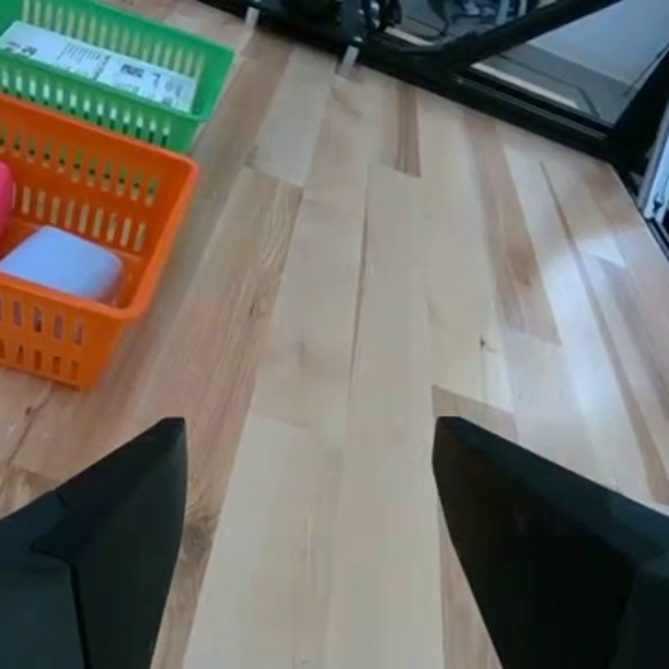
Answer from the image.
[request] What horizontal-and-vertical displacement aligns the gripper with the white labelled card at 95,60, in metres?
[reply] 0.111 meters to the left, then 0.091 meters up
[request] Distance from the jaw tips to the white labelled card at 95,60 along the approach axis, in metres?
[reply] 0.298 meters
